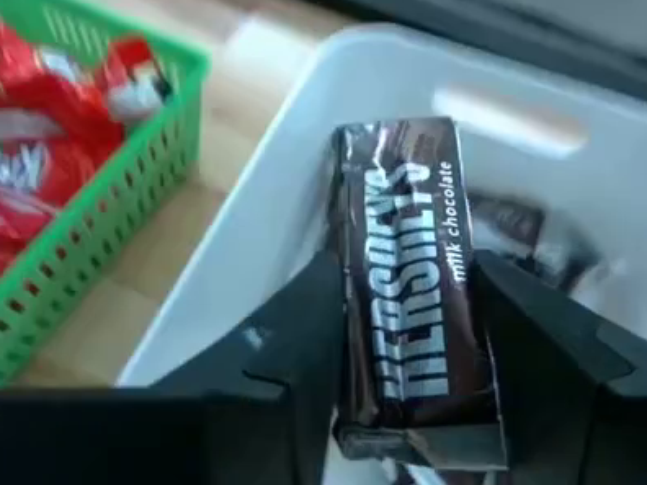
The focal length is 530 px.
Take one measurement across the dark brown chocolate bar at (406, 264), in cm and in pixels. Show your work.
Actual size ≈ 6.0 cm
Endpoints: (397, 122), (418, 426)
Size in pixels = sqrt((418 - 397)^2 + (426 - 122)^2) = 305 px
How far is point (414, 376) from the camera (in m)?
0.09
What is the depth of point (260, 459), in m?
0.05
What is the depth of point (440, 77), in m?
0.19
